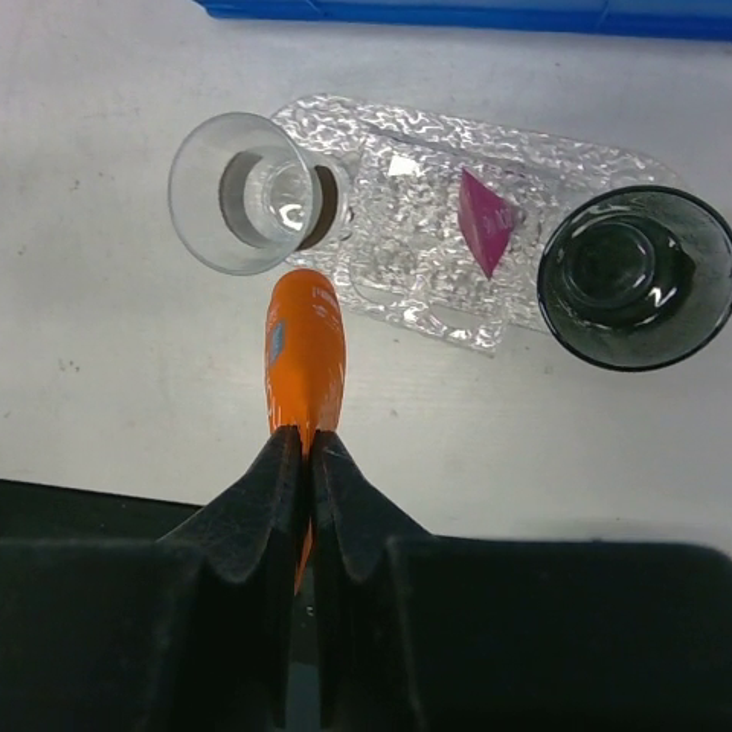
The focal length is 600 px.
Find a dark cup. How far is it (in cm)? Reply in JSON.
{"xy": [642, 266], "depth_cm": 35.2}
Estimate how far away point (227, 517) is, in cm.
8.7
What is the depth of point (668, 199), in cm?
25.6
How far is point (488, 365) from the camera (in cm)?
40.6
